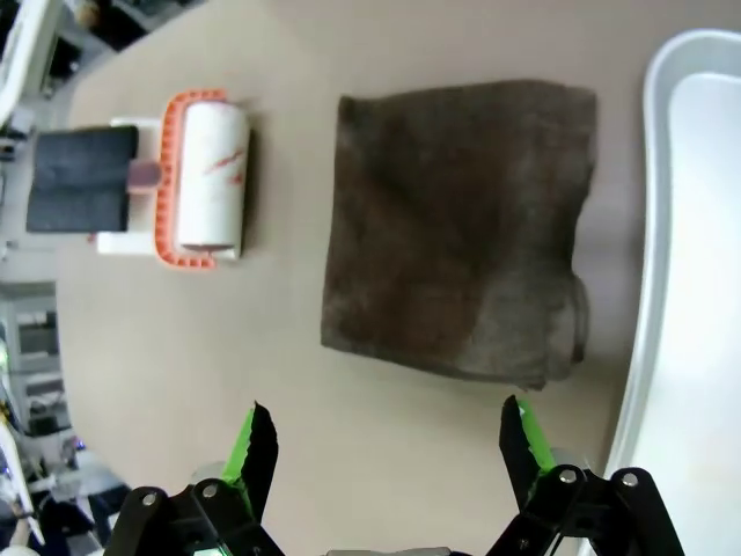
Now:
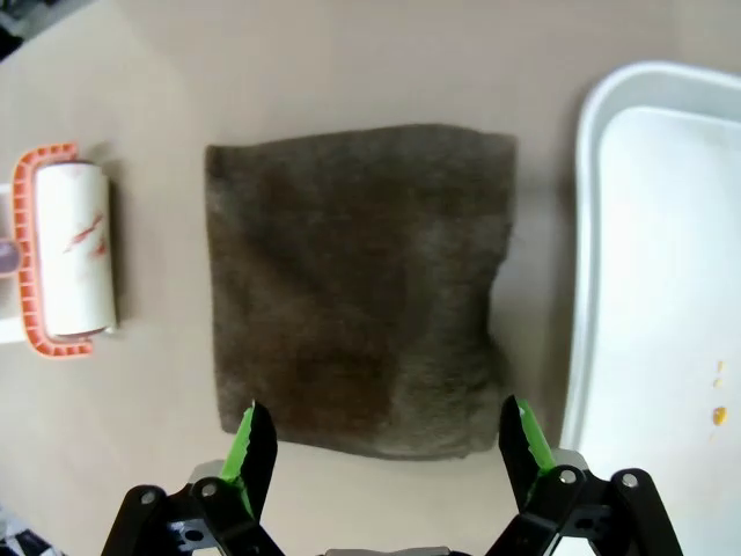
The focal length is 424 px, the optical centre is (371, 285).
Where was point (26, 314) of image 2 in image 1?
[157, 226]
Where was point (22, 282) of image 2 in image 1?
[159, 198]
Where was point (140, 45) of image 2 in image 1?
[284, 21]
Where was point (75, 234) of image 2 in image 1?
[216, 161]
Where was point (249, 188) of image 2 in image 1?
[373, 131]
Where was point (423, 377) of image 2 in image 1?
[508, 297]
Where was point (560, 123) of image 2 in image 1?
[637, 85]
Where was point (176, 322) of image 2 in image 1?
[295, 248]
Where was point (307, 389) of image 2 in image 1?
[403, 307]
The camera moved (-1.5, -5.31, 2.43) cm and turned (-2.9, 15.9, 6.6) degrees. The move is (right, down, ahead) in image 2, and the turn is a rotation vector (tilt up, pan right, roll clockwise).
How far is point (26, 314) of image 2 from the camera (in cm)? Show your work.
Match in image 1: (157, 226)
Lens distortion: too large to triangulate
Estimated depth ≈ 20.4 cm
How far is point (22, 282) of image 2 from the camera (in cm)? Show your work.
Match in image 1: (159, 198)
Lens distortion: too large to triangulate
Estimated depth ≈ 20.2 cm
